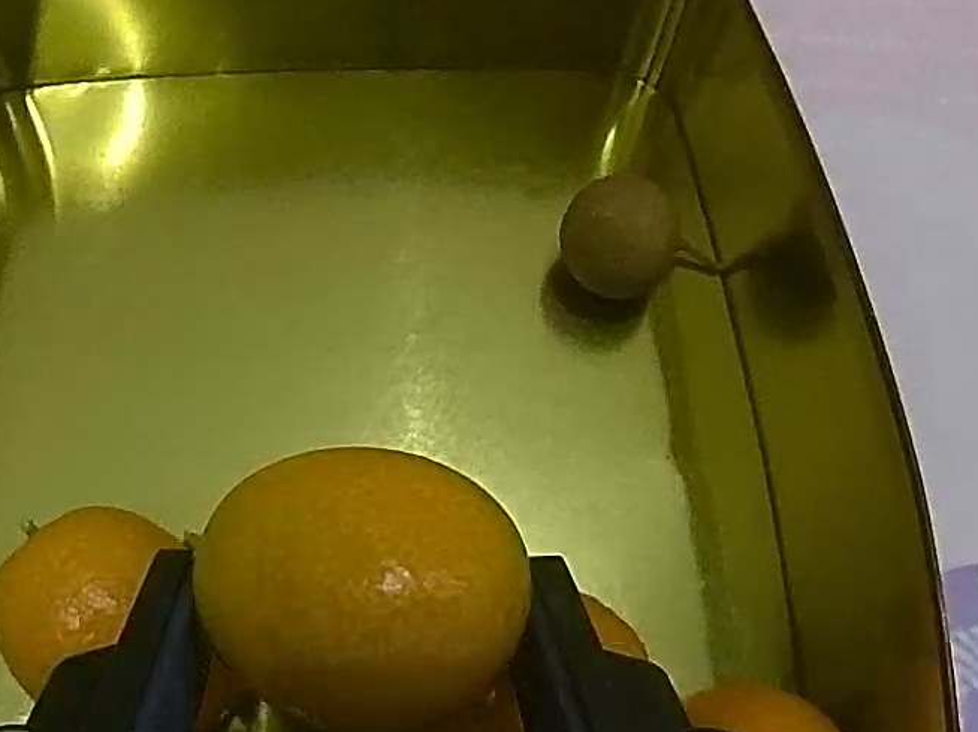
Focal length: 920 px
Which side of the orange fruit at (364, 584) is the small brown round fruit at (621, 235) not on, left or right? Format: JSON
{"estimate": "left"}
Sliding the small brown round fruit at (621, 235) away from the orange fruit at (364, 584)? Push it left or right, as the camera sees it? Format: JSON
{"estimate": "right"}
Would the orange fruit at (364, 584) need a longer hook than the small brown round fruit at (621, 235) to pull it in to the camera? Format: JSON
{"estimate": "no"}
